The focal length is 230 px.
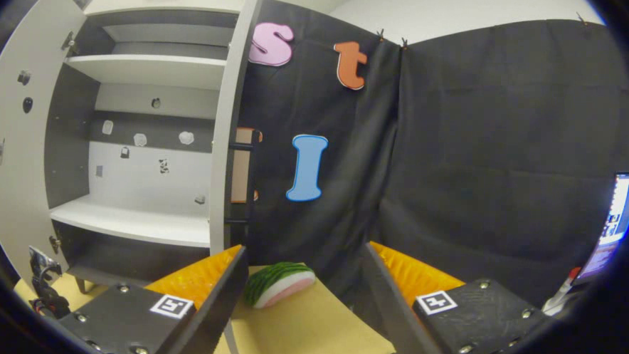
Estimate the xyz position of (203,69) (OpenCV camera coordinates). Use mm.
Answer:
(-246, -267, 409)

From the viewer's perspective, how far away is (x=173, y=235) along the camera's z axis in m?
0.484

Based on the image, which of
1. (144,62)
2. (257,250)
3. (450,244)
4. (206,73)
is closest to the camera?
(144,62)

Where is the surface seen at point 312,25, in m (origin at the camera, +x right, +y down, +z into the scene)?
(0.003, -0.755, 0.797)

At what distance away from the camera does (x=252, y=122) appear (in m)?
0.794

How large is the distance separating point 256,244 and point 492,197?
0.975 meters

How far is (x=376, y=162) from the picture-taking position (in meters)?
1.047

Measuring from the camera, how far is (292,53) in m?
0.785

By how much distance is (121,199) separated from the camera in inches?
21.68

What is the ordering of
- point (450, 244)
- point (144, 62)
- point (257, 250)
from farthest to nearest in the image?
point (257, 250)
point (450, 244)
point (144, 62)

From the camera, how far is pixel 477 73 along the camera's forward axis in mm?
674

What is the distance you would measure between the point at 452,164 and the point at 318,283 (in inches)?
32.38

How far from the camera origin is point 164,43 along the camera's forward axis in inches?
19.43

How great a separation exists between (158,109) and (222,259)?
2.224 feet

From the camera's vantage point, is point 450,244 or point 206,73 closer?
point 206,73

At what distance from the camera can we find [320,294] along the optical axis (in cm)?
87.9

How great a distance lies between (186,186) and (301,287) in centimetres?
62.9

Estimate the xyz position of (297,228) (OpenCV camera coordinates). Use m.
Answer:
(-0.073, 0.267, 0.999)

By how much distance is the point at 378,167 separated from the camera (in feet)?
3.445

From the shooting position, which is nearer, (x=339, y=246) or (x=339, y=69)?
(x=339, y=69)

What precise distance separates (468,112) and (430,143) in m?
0.229

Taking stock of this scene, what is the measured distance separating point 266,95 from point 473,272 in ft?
3.706
